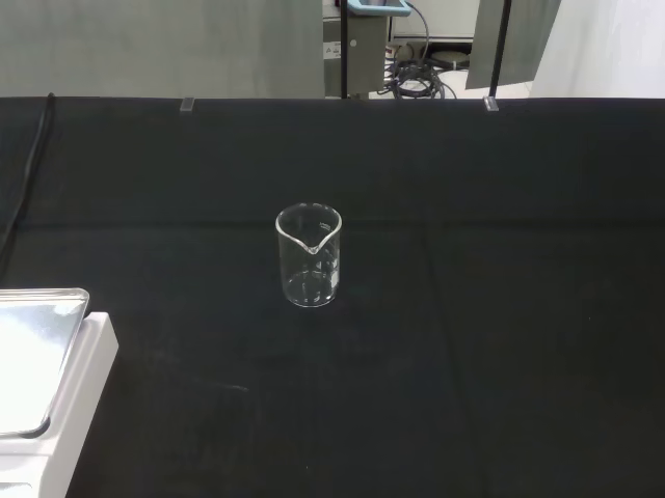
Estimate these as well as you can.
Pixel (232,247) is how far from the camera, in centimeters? Approx. 76.9cm.
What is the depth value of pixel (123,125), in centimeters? Approx. 98.0cm.
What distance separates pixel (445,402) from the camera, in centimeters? Approx. 60.6cm.
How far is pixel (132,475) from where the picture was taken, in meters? Approx. 0.543m.
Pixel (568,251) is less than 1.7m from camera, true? Yes.
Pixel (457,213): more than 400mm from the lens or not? Yes.
